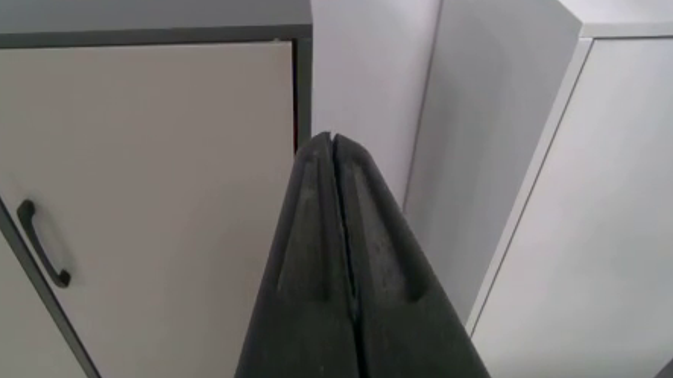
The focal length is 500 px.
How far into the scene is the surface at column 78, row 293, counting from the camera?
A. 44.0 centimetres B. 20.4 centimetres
A
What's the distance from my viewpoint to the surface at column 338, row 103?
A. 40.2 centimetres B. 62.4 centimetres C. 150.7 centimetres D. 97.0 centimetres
B
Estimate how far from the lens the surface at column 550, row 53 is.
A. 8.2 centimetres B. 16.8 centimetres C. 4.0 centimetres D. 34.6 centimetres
D
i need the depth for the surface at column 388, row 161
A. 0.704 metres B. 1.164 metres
A
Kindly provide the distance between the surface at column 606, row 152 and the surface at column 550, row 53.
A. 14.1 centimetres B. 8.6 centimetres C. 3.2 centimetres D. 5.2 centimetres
B
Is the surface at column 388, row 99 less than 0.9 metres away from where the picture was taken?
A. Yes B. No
A
